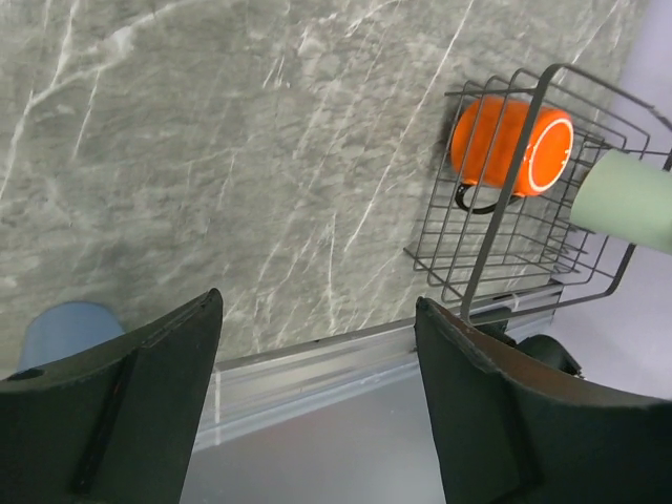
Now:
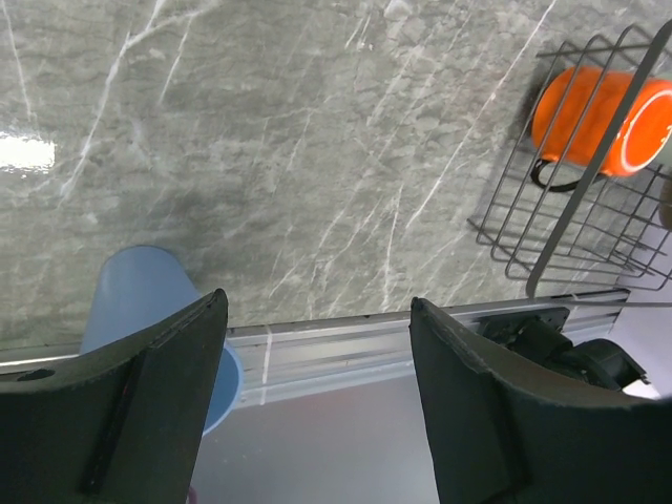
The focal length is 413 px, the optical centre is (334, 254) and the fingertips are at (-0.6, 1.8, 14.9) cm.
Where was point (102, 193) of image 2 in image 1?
[19, 255]
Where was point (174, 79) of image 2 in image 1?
[87, 132]
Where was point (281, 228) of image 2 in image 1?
[218, 267]
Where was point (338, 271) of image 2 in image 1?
[281, 302]
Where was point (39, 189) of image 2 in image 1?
out of view
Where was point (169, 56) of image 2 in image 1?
[79, 110]
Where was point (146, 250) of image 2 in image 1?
[74, 306]
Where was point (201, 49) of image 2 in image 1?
[113, 101]
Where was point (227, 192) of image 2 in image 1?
[156, 239]
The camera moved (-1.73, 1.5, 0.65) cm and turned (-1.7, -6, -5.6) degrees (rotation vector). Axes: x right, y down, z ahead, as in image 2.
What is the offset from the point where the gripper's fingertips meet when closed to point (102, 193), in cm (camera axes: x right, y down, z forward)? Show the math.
Same point in image 1: (19, 255)
Lens distortion: small
Without the rotation = (19, 255) rotated by (1.7, 6, 5.6) degrees = (84, 216)
Shift in y = 216 - 193 = 23 px
Pixels from centre = 216 - 254 = -38 px
Depth = (focal length × move down - pixels from centre × move ahead) / shift = (413 × 1.5 - (-38) × 0.65) / 23 = (619.5 - (-24.7)) / 23 = 644.2 / 23 = 28.0 cm
Right of the camera ≈ -15.9 cm
Down from the camera ≈ -4.2 cm
Offset = (right, down, depth) - fingertips = (-15.9, -4.2, 28.0) - (-0.6, 1.8, 14.9) = (-15.3, -6.0, 13.1) cm
Would closing now pinch that exact spot? no
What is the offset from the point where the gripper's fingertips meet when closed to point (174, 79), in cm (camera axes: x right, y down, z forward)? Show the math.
Same point in image 1: (87, 132)
Lens distortion: small
Without the rotation = (87, 132) rotated by (1.7, 6, 5.6) degrees = (153, 105)
Shift in y = 105 - 79 = 26 px
Pixels from centre = 105 - 254 = -149 px
Depth = (focal length × move down - pixels from centre × move ahead) / shift = (413 × 1.5 - (-149) × 0.65) / 26 = (619.5 - (-96.85)) / 26 = 716.35 / 26 = 27.6 cm
Right of the camera ≈ -10.8 cm
Down from the camera ≈ -11.9 cm
Offset = (right, down, depth) - fingertips = (-10.8, -11.9, 27.6) - (-0.6, 1.8, 14.9) = (-10.2, -13.7, 12.7) cm
Would closing now pinch that exact spot? no
